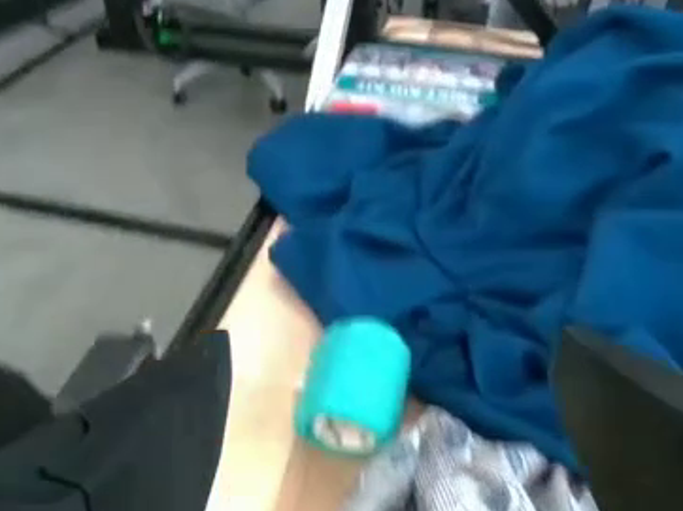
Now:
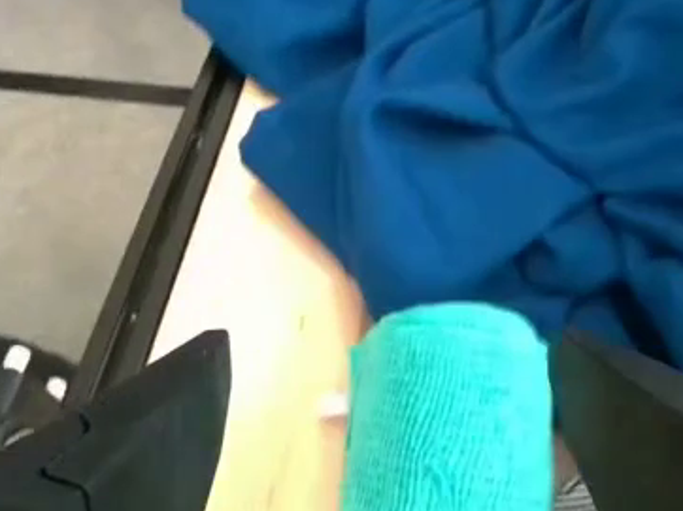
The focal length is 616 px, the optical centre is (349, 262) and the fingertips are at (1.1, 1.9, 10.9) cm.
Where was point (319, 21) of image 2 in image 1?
[326, 186]
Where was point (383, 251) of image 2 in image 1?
[338, 308]
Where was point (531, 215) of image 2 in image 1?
[420, 294]
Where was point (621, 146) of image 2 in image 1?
[475, 264]
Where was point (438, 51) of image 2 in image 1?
[387, 207]
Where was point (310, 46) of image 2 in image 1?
[319, 199]
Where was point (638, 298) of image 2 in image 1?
[469, 341]
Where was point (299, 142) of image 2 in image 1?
[303, 250]
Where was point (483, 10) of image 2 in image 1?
[415, 188]
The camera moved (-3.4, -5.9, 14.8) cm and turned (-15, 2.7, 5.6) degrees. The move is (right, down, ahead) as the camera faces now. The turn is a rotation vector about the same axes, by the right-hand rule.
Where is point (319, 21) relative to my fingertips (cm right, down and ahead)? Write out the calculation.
Match in image 1: (326, 186)
Lens distortion: small
Without the rotation = (326, 186) rotated by (15, -2.7, -5.6) degrees = (278, 17)
Parallax in x = 278 - 319 = -41 px
Pixels from centre = 278 - 349 = -71 px
Depth = (focal length × move right - pixels from centre × move ahead) / parallax = (616 × (-3.4) - (-71) × 14.8) / (-41) = (-2094.4 - (-1050.8)) / (-41) = -1043.6 / (-41) = 25.5 cm
Right of the camera = (x - centre x) × depth / focal length = (319 - 349) × 25.5 / 616 = -1.2 cm
Down from the camera = (y - centre y) × depth / focal length = (21 - 262) × 25.5 / 616 = -10.0 cm
From the fingertips = (right, down, depth) - fingertips = (-1.2, -10.0, 25.5) - (1.1, 1.9, 10.9) = (-2.3, -11.9, 14.6) cm
Is that point where the fingertips would close? no
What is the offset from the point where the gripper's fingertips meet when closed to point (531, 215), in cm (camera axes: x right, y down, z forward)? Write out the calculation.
Match in image 1: (420, 294)
Lens distortion: small
Without the rotation = (420, 294) rotated by (15, -2.7, -5.6) degrees = (387, 125)
Parallax in x = 387 - 531 = -144 px
Pixels from centre = 387 - 349 = 38 px
Depth = (focal length × move right - pixels from centre × move ahead) / parallax = (616 × (-3.4) - 38 × 14.8) / (-144) = (-2094.4 - 562.4) / (-144) = -2656.8 / (-144) = 18.5 cm
Right of the camera = (x - centre x) × depth / focal length = (531 - 349) × 18.5 / 616 = 5.5 cm
Down from the camera = (y - centre y) × depth / focal length = (215 - 262) × 18.5 / 616 = -1.4 cm
From the fingertips = (right, down, depth) - fingertips = (5.5, -1.4, 18.5) - (1.1, 1.9, 10.9) = (4.4, -3.3, 7.6) cm
Is that point where the fingertips would close? no
